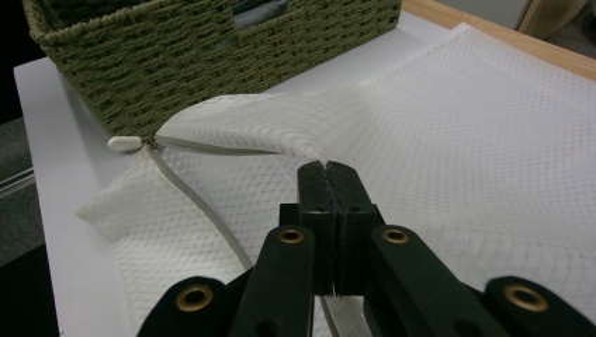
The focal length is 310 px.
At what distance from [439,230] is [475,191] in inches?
1.97

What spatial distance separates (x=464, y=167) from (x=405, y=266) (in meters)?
0.230

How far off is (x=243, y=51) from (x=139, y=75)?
9.9 cm

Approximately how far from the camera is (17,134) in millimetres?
1358

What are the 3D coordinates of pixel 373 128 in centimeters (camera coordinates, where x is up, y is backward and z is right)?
(3.8, -29.1, 7.2)

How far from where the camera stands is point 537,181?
24.2 cm

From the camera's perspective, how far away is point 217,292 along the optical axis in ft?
0.191

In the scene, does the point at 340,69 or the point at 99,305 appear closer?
the point at 99,305

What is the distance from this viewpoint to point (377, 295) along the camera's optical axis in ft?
0.233

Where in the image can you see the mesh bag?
[456, 141]

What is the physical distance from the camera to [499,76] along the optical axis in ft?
1.068

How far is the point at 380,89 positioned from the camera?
33.1 cm

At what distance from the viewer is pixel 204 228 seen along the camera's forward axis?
22.8 cm

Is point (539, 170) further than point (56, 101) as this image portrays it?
No

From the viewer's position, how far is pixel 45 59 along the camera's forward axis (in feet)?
1.406

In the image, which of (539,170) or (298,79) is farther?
(298,79)

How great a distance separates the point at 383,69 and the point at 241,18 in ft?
0.544

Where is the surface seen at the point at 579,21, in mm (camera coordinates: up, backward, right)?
(681, -1415, 1310)
